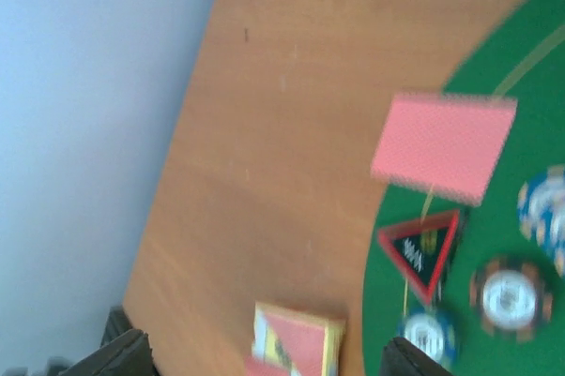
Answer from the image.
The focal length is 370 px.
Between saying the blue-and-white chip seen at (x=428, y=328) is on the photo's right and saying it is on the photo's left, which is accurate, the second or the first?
The first.

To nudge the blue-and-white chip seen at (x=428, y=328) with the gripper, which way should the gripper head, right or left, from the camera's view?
Right.

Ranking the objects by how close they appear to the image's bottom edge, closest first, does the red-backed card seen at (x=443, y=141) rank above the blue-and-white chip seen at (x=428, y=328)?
No.

